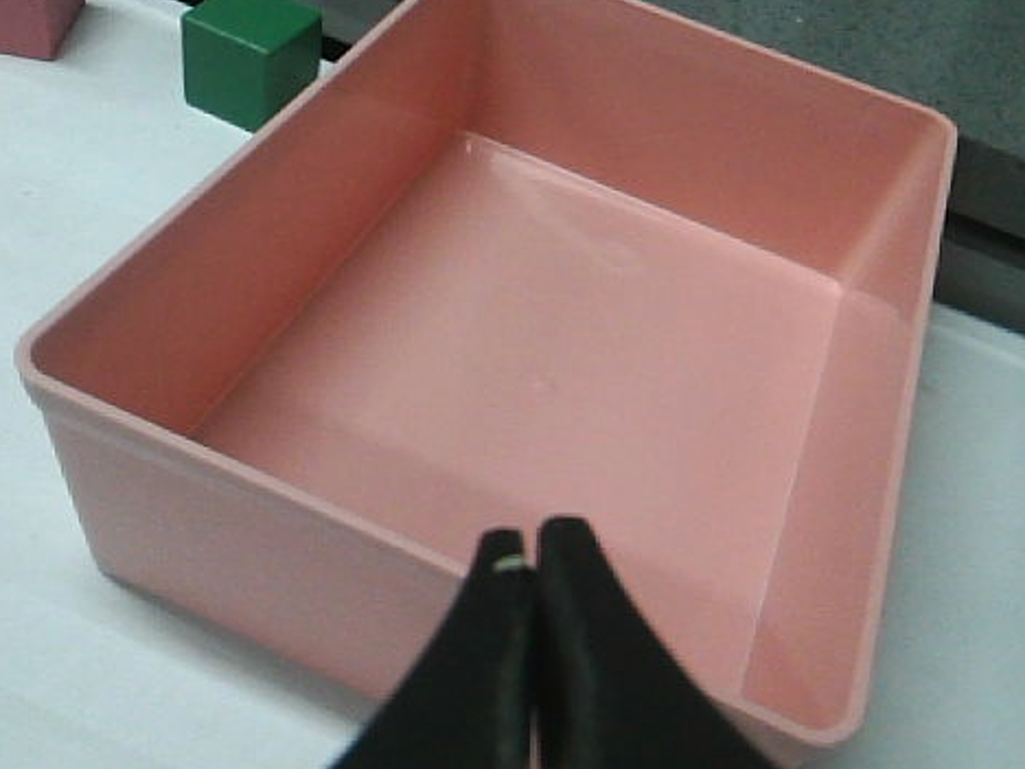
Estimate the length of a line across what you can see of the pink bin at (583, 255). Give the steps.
True span ≈ 25.7 cm
Opposite edges: (105, 269), (909, 398)
Span in the image = √((909 − 105)² + (398 − 269)²) = 814 px
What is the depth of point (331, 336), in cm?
44.8
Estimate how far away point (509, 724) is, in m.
0.08
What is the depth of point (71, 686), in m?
0.33
